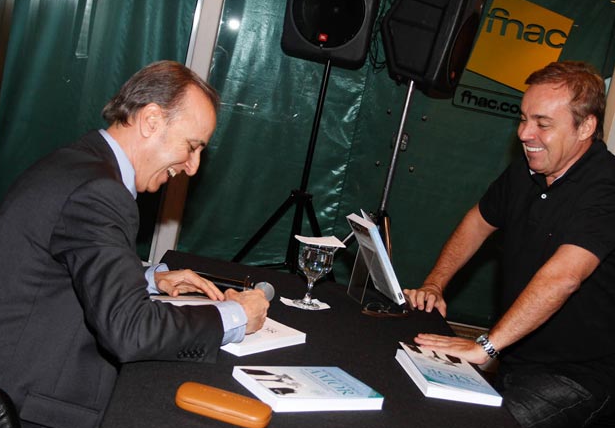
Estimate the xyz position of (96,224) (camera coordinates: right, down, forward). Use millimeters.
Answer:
(-432, 21, 1362)

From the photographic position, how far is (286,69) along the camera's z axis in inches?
181

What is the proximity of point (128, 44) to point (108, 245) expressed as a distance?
3312 millimetres

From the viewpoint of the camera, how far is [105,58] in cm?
433

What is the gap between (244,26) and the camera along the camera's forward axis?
14.8ft

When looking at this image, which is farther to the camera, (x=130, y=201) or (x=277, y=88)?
(x=277, y=88)

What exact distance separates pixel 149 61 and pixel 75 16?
0.53m

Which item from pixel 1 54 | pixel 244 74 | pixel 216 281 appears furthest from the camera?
pixel 244 74

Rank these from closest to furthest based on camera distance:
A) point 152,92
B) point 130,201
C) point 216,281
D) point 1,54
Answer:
1. point 130,201
2. point 152,92
3. point 216,281
4. point 1,54

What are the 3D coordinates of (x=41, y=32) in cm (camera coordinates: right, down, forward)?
(-167, -114, 419)

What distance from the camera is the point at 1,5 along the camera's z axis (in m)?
3.64

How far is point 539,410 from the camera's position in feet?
6.49

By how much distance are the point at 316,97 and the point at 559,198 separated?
2.60 m

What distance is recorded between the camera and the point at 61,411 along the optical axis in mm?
1438

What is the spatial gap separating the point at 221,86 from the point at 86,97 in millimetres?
886

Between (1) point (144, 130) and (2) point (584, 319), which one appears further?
(2) point (584, 319)

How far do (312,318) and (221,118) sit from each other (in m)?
2.88

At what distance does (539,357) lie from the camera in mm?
2236

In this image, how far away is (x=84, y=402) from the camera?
58.5 inches

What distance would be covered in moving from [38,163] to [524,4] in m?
4.04

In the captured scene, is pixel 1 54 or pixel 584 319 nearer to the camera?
pixel 584 319

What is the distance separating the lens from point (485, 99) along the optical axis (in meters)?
4.79

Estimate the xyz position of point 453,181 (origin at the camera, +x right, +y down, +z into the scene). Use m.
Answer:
(1.05, -0.23, 4.85)
